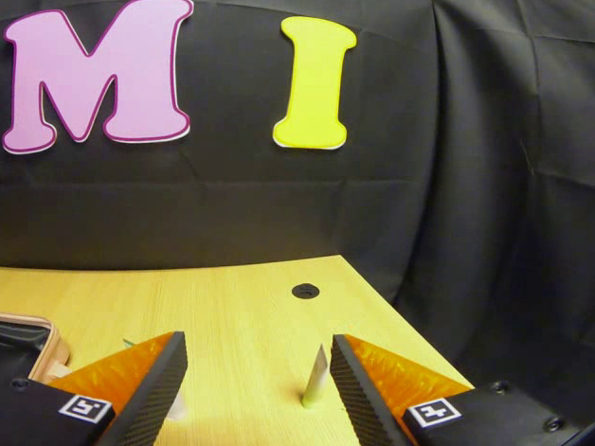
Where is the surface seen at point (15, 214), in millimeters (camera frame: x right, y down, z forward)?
(-564, -10, 414)

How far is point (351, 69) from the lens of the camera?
552mm

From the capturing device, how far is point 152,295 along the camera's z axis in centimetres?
52.7

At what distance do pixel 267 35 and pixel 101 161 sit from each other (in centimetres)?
40.5

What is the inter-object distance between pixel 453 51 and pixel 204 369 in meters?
0.947

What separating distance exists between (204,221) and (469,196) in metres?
0.633

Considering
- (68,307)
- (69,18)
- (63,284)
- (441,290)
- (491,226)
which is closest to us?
(69,18)

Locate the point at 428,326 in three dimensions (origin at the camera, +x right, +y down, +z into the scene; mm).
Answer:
(399, 348, 799)

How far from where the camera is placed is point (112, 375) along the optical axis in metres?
0.089

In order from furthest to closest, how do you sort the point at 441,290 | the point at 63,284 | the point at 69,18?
the point at 441,290
the point at 63,284
the point at 69,18

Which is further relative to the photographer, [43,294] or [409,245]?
[409,245]

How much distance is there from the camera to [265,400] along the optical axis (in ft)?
1.077

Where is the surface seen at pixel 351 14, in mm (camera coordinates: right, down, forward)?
(136, -499, 498)

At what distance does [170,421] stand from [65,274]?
0.488 meters

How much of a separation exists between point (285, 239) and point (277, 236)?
23 millimetres

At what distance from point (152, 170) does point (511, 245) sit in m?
0.815

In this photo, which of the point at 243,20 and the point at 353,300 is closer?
the point at 243,20

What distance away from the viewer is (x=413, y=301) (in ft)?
2.751

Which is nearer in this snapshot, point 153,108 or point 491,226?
point 153,108

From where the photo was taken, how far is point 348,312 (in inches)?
20.89

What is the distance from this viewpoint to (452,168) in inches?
27.52

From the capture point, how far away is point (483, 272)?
666mm

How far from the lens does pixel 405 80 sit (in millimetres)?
613
